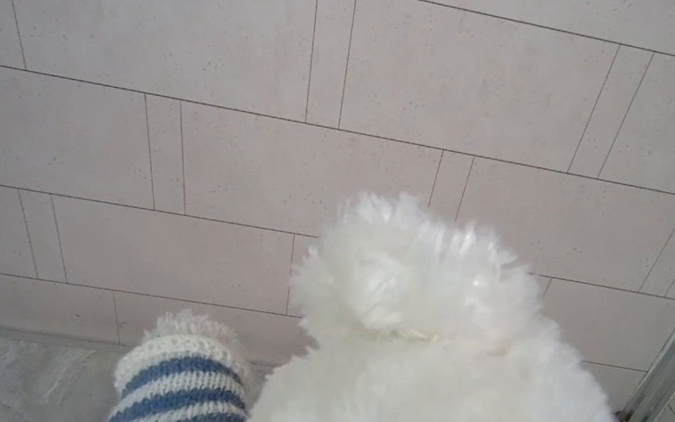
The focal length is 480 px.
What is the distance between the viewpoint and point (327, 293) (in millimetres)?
104

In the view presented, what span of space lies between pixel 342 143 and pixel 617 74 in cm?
30.2

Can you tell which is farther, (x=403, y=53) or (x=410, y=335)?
(x=403, y=53)

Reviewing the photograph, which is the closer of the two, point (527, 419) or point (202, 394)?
point (527, 419)

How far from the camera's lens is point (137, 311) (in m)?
0.681

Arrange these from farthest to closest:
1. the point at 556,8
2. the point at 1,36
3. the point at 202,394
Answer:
the point at 1,36 → the point at 556,8 → the point at 202,394

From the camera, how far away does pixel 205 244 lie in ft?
2.083

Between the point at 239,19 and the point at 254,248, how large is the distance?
24.6 cm

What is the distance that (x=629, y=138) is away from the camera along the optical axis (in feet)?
1.810

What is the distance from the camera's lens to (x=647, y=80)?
52.8 centimetres

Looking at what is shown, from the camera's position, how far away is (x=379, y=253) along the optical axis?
0.096m

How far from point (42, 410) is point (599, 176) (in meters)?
0.709

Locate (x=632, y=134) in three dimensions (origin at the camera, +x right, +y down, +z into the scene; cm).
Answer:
(33.3, -7.7, 54.9)

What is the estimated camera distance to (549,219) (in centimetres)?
59.6

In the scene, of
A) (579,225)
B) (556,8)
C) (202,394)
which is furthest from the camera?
(579,225)

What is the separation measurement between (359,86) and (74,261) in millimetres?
424

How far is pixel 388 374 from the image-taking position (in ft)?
0.282

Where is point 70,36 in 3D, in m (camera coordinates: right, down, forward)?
(-0.270, -0.159, 0.547)

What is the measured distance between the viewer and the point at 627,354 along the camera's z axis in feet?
2.188

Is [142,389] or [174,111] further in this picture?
[174,111]

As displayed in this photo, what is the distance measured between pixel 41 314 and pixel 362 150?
498mm

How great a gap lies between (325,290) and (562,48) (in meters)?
0.508

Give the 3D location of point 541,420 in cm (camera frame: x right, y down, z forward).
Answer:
(3.8, 3.7, 8.4)
